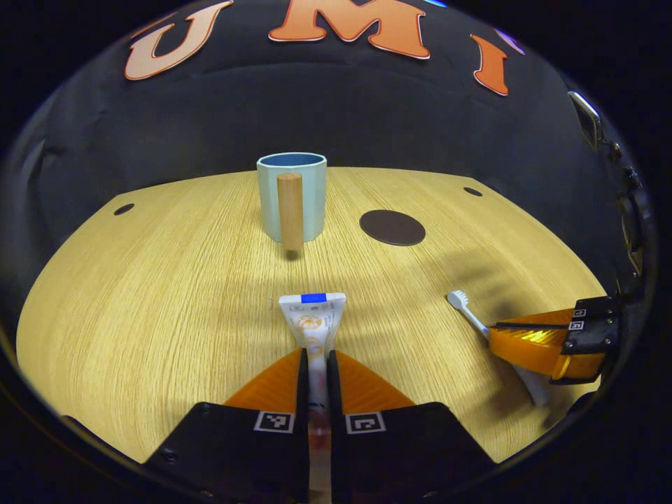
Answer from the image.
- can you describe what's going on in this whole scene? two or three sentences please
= a gripper with orange and black fingers is around a white tube on a light wooden table, and another orange gripper is over a toothbrush on the right. a pale blue cup with a wooden handle and a dark round disc sit further back. behind the table is a black backdrop with big orange letters on it.
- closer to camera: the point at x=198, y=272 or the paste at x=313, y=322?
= paste at x=313, y=322
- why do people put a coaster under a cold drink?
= it catches the moisture that drips off the glass so the table doesn't get marked.
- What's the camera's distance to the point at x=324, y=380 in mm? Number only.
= 109
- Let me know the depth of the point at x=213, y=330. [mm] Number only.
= 162
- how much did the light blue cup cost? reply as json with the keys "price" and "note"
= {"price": null, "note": "can't tell the price of the cup from a photo"}
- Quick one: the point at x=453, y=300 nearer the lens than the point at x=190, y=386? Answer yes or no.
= No
